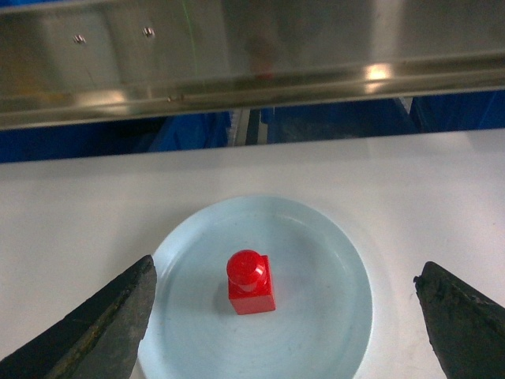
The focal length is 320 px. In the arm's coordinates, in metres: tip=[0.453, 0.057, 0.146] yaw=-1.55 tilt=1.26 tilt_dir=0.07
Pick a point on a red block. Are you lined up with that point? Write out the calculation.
Red block: at (248, 268)
Where the gripper would land if it went straight down: below the image
Gap right in the image ~ -0.032 m
Gap up in the image ~ 0.059 m
Image right, in the arm's axes = (cos(yaw), sin(yaw)) = (cos(-1.55), sin(-1.55)) = (0.021, -1.000)
Image up, in the arm's axes = (-sin(yaw), cos(yaw)) = (1.000, 0.021)
Move = gap right * image right + gap up * image up = -0.032 * (0.021, -1.000) + 0.059 * (1.000, 0.021) = (0.058, 0.033) m
Target = tip + move = (0.453, 0.057) + (0.058, 0.033) = (0.511, 0.090) m
Length of the move = sqrt(0.058**2 + 0.033**2) = 0.067 m
Lined up (within 0.02 m)? 0.067 >= 0.02, so no
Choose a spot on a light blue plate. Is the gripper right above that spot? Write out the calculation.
Light blue plate: at (314, 337)
Where the gripper would land if it went straight down: below the image
Gap right in the image ~ 0.012 m
Gap up in the image ~ 0.029 m
Image right, in the arm's axes = (cos(yaw), sin(yaw)) = (cos(-1.55), sin(-1.55)) = (0.021, -1.000)
Image up, in the arm's axes = (-sin(yaw), cos(yaw)) = (1.000, 0.021)
Move = gap right * image right + gap up * image up = 0.012 * (0.021, -1.000) + 0.029 * (1.000, 0.021) = (0.029, -0.011) m
Target = tip + move = (0.453, 0.057) + (0.029, -0.011) = (0.482, 0.046) m
Length of the move = sqrt(0.029**2 + (-0.011)**2) = 0.031 m
Lined up (within 0.02 m)? 0.031 >= 0.02, so no
